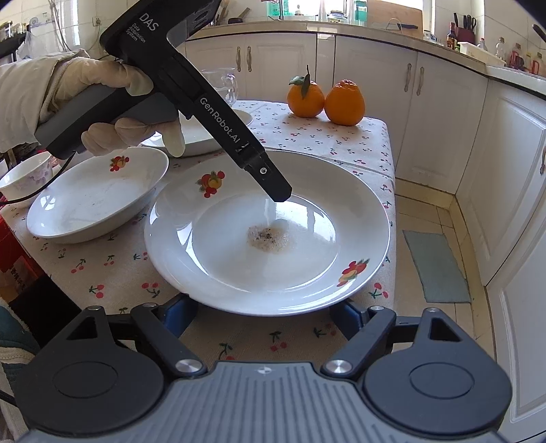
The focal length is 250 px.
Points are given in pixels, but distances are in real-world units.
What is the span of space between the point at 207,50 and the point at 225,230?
4.531 ft

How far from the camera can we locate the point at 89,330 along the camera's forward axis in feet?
0.231

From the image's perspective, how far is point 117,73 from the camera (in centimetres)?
12.0

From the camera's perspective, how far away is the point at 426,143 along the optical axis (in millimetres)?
1001

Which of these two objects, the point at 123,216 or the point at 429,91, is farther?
the point at 429,91

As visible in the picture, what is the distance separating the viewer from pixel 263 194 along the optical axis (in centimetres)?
21.0

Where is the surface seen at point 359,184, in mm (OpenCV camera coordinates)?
(74, -38, 184)

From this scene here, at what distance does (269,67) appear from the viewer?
42.16 inches

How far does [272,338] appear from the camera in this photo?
0.142 meters

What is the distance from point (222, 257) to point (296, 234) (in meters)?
0.054

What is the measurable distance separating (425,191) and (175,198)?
1.351m

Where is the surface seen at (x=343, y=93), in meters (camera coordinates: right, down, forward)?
(0.146, -0.261, 0.402)

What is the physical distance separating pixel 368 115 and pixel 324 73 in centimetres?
29.0

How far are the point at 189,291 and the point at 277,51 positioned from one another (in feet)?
4.172

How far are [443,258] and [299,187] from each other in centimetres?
101.0

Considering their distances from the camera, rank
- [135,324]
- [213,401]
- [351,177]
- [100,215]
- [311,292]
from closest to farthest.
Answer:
[213,401], [135,324], [311,292], [351,177], [100,215]

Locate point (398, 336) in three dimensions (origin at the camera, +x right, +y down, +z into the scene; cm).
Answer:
(4.9, 3.7, 7.8)

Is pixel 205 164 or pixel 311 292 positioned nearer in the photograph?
pixel 311 292

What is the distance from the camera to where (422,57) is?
29.33 inches

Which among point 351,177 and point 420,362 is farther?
point 351,177

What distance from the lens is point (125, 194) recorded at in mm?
257

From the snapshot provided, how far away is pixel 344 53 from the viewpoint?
2.934ft

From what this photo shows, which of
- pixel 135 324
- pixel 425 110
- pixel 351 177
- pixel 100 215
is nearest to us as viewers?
pixel 135 324
